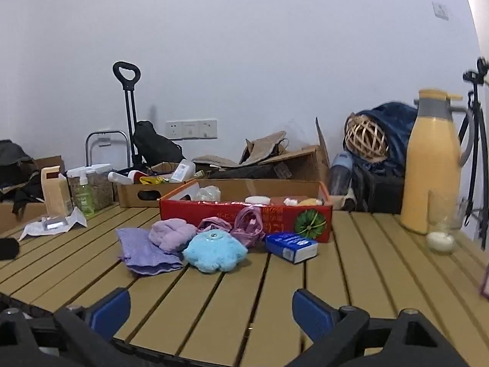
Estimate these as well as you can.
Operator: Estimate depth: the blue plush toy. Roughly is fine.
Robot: 410 mm
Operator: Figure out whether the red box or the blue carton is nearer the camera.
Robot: the blue carton
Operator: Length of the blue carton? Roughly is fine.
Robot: 85 mm
